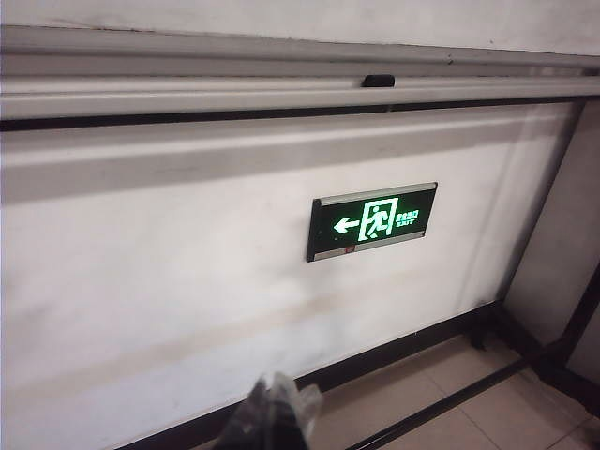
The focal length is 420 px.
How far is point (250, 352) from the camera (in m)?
1.082
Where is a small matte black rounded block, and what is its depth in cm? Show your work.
Location: (380, 82)
Endpoints: (363, 81), (395, 81)
Size in the image = 395 − 363 = 32 px
Physical size ≈ 3.6 cm
Distance = focal length × physical size / size in the image = 420 × 3.6 / 32 = 47.2 cm
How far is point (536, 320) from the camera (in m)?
1.532
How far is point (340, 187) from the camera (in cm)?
96.5
